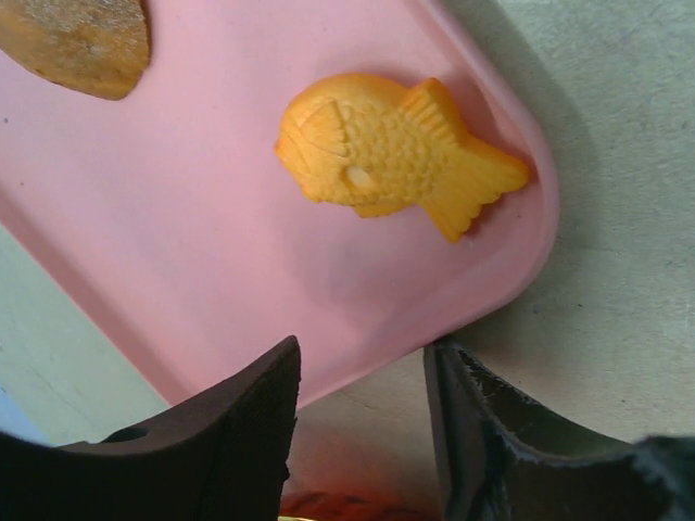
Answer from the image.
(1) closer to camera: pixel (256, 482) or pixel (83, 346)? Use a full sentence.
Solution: When pixel (256, 482) and pixel (83, 346) are compared by distance to the camera, the closer is pixel (256, 482).
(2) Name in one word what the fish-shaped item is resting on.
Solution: Tray
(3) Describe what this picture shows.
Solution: A dark two-fingered gripper is over the edge of a pink tray that holds an orange-yellow fish-shaped item and a brown object, on a pale surface.
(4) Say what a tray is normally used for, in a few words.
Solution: Holding or carrying items
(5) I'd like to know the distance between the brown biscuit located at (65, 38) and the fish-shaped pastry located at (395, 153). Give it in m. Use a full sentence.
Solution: The distance of the brown biscuit located at (65, 38) from the fish-shaped pastry located at (395, 153) is about 0.106 m.
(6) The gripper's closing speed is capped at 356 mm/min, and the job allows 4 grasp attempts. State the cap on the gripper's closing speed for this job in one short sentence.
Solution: The closing speed is capped at 356 mm/min.
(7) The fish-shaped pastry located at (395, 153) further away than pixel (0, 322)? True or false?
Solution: false
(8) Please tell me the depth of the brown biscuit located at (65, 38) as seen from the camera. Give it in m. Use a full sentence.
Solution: The brown biscuit located at (65, 38) sits 0.142 m from the camera.
